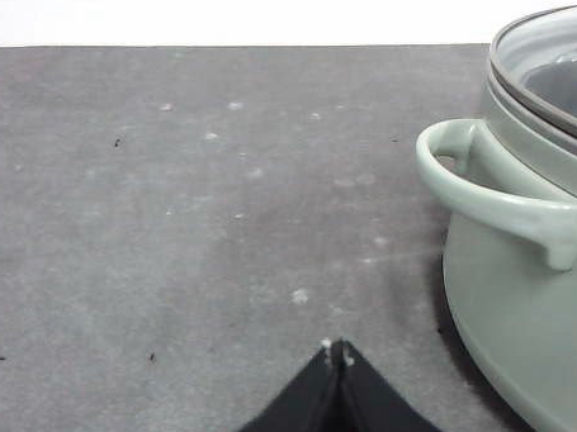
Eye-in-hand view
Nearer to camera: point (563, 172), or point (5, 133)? point (563, 172)
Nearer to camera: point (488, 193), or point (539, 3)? point (488, 193)
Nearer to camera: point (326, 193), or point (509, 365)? point (509, 365)
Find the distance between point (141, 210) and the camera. ~40.2 cm
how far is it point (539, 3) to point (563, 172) ~65.2 cm
